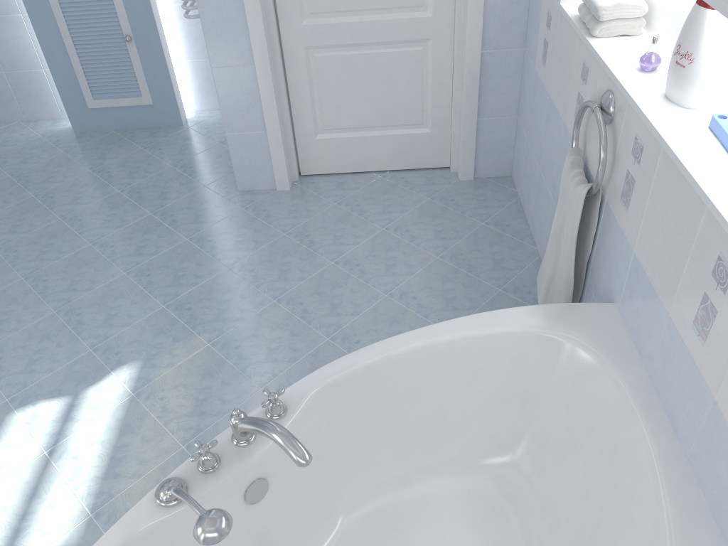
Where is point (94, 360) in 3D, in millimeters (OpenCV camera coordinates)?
(-1044, 338, 2447)

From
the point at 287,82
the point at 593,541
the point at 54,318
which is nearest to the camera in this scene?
the point at 593,541

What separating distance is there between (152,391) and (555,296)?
1.50 m

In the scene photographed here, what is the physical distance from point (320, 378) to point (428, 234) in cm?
136

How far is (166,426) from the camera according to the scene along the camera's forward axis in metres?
2.18

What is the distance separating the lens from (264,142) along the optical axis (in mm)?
3144

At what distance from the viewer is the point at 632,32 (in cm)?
197

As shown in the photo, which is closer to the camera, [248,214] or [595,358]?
[595,358]

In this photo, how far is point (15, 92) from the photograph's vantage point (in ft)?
13.2

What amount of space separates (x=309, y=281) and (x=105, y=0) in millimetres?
2081

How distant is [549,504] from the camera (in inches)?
70.8

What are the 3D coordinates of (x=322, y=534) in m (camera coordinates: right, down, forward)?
(-0.12, 0.75, 1.80)

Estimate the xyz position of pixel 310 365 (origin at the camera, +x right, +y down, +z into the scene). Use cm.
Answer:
(-20, 35, 236)

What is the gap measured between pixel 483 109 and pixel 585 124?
1.03 m

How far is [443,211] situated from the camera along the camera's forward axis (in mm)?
3070

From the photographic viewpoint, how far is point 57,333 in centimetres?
257

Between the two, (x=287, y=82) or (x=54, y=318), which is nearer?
(x=54, y=318)

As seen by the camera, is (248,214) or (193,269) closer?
(193,269)

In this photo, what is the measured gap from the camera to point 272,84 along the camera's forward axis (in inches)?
116

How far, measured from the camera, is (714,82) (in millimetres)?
1624

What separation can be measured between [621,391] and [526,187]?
149cm

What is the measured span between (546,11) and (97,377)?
2.23 meters

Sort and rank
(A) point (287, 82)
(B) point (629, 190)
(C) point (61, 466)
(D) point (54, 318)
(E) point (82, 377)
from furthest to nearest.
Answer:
(A) point (287, 82) > (D) point (54, 318) > (E) point (82, 377) > (C) point (61, 466) > (B) point (629, 190)
